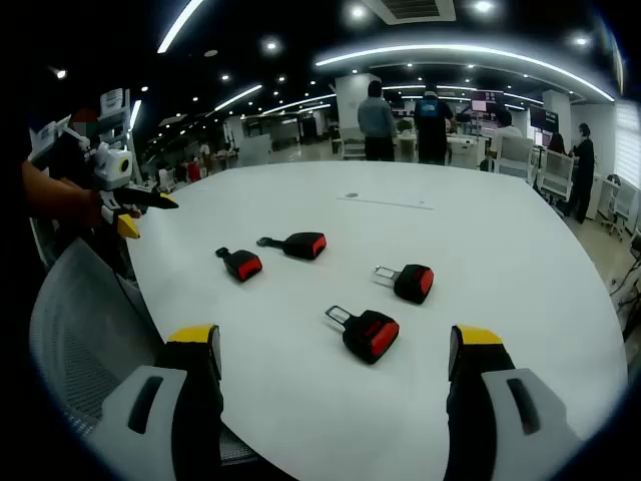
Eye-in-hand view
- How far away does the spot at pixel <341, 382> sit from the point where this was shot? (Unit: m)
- 0.178 metres
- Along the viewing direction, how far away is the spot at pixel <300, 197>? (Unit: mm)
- 711 millimetres
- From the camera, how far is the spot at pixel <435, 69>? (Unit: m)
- 3.336 metres
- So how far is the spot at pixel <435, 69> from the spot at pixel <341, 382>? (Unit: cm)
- 579.2 centimetres
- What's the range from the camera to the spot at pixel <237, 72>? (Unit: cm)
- 328.1 centimetres
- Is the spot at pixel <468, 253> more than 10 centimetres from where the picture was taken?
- yes
